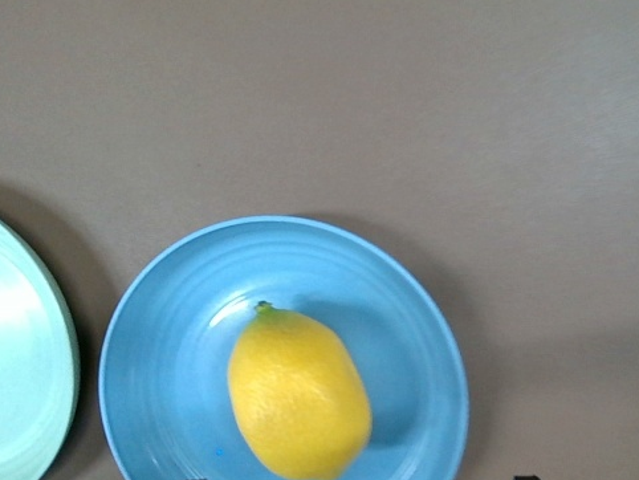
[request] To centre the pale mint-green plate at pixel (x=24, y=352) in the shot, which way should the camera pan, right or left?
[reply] left
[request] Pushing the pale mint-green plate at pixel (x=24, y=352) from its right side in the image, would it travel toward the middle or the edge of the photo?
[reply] the edge
